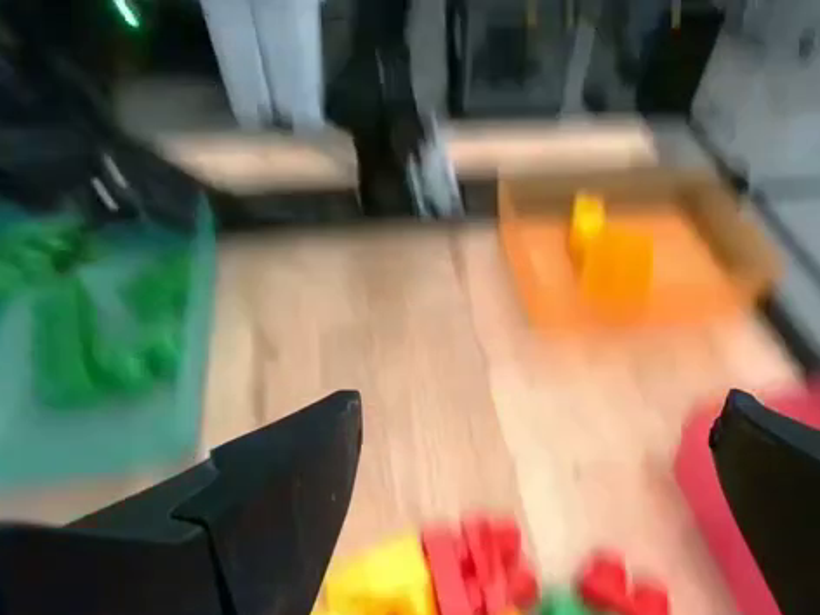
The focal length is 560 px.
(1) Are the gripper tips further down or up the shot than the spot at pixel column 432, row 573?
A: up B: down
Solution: A
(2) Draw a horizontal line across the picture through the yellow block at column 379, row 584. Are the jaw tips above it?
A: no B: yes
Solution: B
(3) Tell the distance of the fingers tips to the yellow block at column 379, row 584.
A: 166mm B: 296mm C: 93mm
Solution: B
